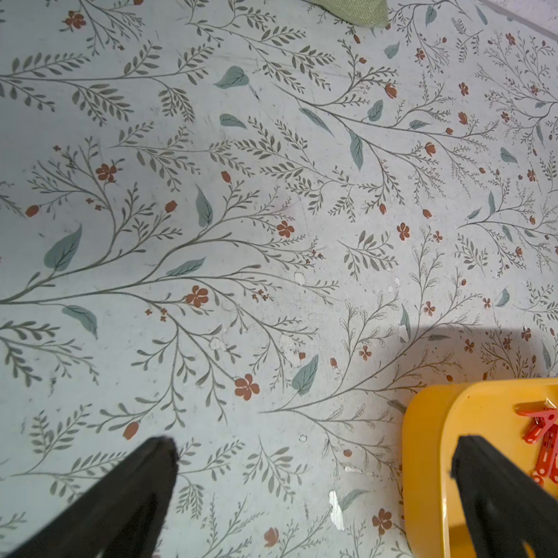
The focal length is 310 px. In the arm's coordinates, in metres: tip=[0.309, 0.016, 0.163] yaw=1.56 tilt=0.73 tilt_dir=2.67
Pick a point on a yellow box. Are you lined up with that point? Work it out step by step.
Yellow box: pixel (448, 411)
Where the gripper would land if lowered straight down: (246, 379)
Offset right in the image ≈ 0.143 m
Offset up in the image ≈ -0.022 m
Image right, in the arm's axes = (cos(yaw), sin(yaw)) = (cos(1.56), sin(1.56)) = (0.011, 1.000)
Image up, in the arm's axes = (-sin(yaw), cos(yaw)) = (-1.000, 0.011)
Move = offset right * image right + offset up * image up = 0.143 * (0.011, 1.000) + (-0.022) * (-1.000, 0.011) = (0.024, 0.143) m
Goal = tip + move = (0.309, 0.016) + (0.024, 0.143) = (0.333, 0.159) m
Distance to move = sqrt(0.024^2 + 0.143^2) = 0.145 m
Lined up (within 0.02 m)? 0.145 >= 0.02, so no
